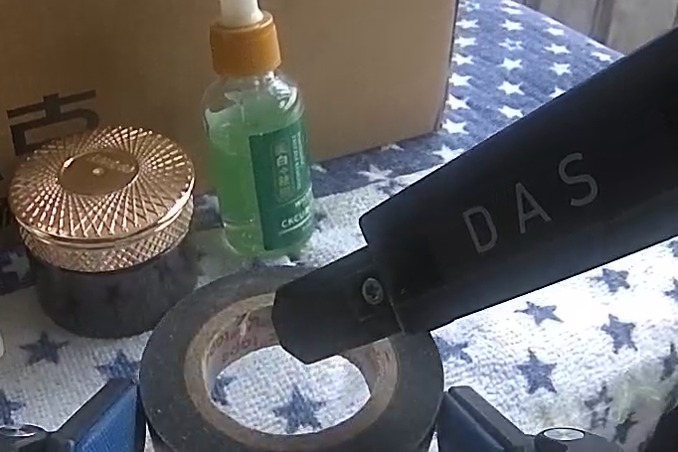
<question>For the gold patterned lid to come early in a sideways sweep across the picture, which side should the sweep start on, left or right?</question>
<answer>Left</answer>
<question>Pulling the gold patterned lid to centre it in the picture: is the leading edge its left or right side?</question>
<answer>Right</answer>
